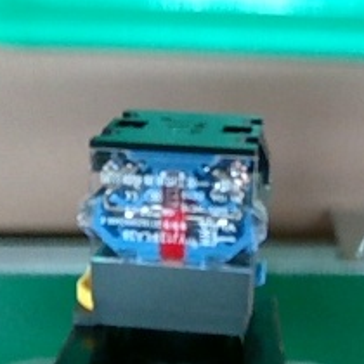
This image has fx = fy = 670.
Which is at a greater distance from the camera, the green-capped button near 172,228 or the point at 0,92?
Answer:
The point at 0,92
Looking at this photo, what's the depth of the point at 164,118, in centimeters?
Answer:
15.3 centimeters
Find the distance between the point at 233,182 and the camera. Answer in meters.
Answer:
0.133 meters
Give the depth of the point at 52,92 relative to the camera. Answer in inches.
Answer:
13.5 inches
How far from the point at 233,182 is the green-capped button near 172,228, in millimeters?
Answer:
15 millimeters
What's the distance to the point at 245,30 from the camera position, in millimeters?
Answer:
297 millimeters
